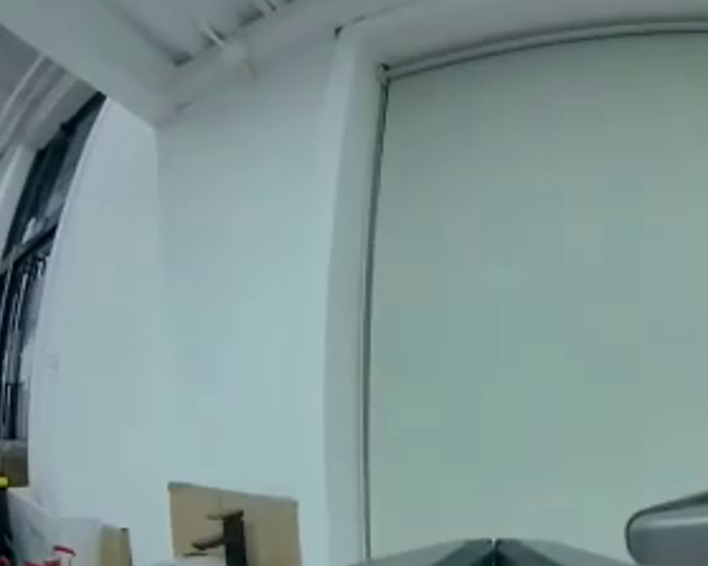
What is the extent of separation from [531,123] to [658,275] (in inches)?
26.35

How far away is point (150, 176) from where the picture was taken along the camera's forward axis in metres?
2.020

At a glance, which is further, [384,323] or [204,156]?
[204,156]

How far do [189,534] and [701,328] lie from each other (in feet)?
5.592

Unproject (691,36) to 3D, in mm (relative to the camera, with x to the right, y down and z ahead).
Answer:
(1143, -1007, 963)

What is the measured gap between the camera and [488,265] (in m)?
1.076

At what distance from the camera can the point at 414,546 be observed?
915 millimetres

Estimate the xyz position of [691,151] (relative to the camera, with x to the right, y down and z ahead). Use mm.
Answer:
(977, -459, 855)

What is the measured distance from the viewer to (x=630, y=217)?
0.898 meters

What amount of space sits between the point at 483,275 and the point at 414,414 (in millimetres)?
456

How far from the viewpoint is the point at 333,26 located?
1.569m

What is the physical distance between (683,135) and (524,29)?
0.749m

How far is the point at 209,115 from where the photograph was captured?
6.214ft

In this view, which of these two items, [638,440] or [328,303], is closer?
[638,440]

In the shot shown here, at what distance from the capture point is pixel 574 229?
3.195ft

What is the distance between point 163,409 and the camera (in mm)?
1406

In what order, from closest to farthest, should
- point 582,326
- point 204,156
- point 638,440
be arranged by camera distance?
point 638,440, point 582,326, point 204,156

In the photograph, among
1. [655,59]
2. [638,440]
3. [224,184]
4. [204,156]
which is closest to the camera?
[638,440]

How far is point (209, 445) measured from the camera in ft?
4.012

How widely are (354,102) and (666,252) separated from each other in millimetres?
1159

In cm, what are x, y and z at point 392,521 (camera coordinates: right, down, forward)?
(7.4, 68.0, 97.6)

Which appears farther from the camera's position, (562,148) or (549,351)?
(562,148)

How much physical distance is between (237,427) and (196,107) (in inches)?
64.50
